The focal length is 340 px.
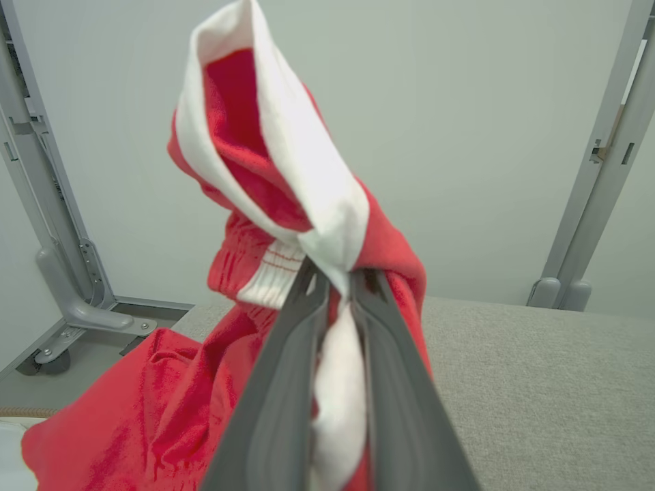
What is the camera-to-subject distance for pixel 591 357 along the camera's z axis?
300mm

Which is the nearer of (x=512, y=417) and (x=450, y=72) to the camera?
(x=512, y=417)

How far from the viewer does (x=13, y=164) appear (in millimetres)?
608

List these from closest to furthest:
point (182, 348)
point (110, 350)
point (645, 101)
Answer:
point (182, 348)
point (645, 101)
point (110, 350)

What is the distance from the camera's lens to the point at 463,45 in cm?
47.0

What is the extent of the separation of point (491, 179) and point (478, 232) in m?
0.099

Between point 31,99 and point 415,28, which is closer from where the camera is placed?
point 415,28

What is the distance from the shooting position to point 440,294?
67.6cm

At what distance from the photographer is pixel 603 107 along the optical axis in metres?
0.476

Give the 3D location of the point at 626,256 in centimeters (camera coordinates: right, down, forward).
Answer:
(53.0, 2.0, 57.5)

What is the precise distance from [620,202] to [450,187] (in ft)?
0.910

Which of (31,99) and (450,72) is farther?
(31,99)

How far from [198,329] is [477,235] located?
19.29 inches

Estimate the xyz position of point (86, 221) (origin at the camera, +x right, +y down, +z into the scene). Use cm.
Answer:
(-53.9, -5.3, 73.9)

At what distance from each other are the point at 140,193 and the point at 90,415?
59.4 cm

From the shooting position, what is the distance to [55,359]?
0.686 metres

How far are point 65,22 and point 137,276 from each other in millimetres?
522

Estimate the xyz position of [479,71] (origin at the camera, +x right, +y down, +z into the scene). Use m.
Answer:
(0.227, -0.259, 0.482)

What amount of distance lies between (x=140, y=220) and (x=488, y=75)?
2.325 ft

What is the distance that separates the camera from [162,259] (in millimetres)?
755

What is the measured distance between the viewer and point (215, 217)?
677 millimetres

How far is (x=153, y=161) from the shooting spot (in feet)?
2.104

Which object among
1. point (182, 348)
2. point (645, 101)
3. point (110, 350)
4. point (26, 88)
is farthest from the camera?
point (110, 350)
